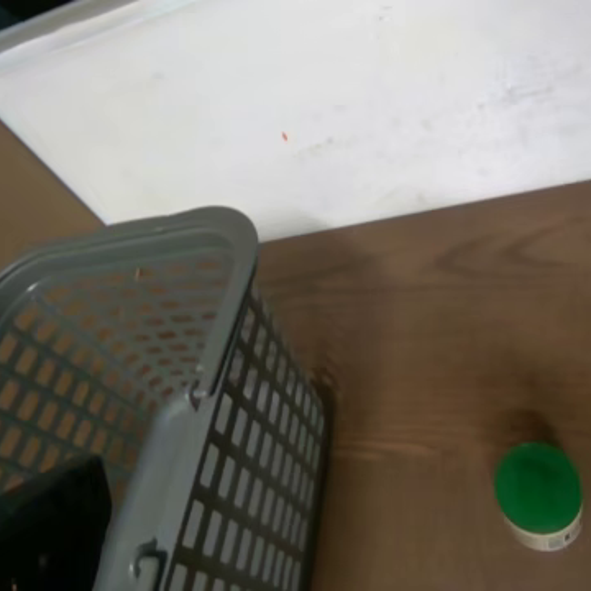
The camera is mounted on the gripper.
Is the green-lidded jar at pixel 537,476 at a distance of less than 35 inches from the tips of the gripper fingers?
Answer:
yes
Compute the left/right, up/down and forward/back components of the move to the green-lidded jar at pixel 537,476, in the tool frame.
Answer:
right: 5.6 inches, then down: 9.4 inches, then forward: 9.5 inches
